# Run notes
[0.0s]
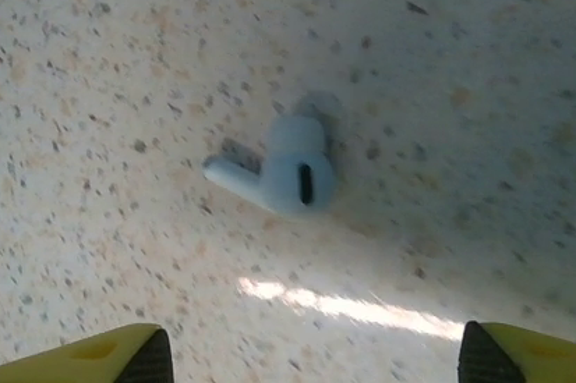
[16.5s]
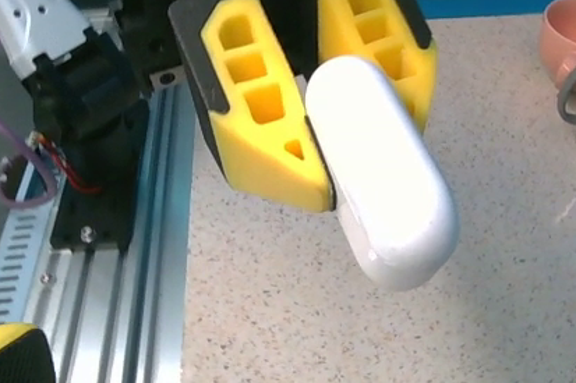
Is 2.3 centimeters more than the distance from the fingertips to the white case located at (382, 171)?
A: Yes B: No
B
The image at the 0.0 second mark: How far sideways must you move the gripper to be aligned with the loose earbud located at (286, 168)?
left: 0.6 centimeters
